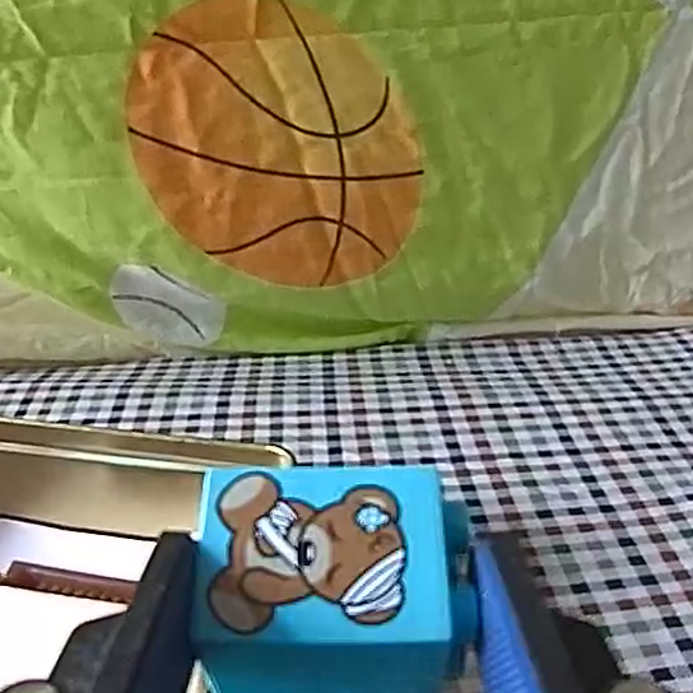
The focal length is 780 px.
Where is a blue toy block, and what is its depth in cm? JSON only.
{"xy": [330, 598], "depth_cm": 10.9}
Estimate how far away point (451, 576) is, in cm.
11.3
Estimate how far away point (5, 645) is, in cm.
17.6
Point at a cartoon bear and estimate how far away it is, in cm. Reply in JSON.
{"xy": [288, 552], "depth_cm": 11.5}
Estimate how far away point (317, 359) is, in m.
0.46
